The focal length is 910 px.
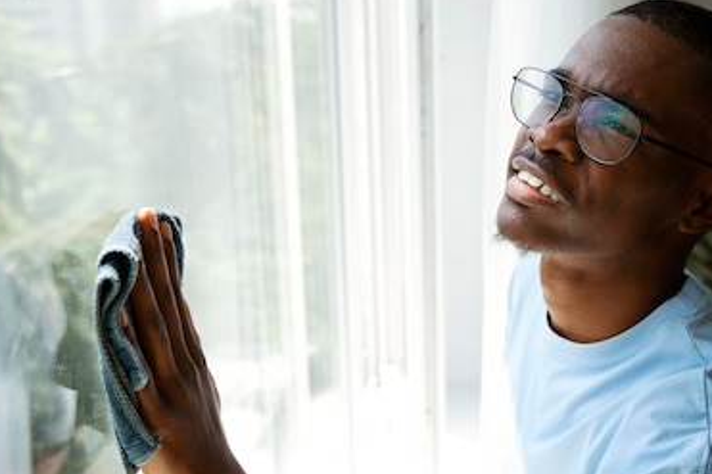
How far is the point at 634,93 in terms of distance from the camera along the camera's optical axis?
89cm

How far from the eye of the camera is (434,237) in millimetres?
1669

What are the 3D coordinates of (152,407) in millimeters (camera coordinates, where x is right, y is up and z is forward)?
(-134, -113, 604)

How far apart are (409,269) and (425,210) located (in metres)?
0.11

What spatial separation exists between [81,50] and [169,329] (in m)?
0.22

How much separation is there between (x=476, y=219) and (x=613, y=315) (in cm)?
93

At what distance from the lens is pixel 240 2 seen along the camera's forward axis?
104cm

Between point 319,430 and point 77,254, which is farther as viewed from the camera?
point 319,430

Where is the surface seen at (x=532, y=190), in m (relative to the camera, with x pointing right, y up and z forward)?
(0.18, 0.05, 0.92)

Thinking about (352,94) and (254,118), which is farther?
(352,94)

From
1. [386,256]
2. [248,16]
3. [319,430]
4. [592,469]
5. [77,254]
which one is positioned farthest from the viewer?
[386,256]

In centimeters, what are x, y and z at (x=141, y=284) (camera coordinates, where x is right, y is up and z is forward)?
(-14, -3, 59)

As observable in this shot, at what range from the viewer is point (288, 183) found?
4.12 feet

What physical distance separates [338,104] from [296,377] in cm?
44

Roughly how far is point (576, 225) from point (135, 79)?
44 cm

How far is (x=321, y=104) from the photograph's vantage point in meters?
1.41

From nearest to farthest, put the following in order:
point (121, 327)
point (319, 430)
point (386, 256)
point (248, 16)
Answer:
1. point (121, 327)
2. point (248, 16)
3. point (319, 430)
4. point (386, 256)

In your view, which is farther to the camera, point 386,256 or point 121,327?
point 386,256

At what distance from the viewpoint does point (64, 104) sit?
650mm

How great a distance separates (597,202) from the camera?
0.91 metres

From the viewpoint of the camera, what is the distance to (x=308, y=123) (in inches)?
53.1

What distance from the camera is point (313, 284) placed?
1.41 m

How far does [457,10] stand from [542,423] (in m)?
1.01
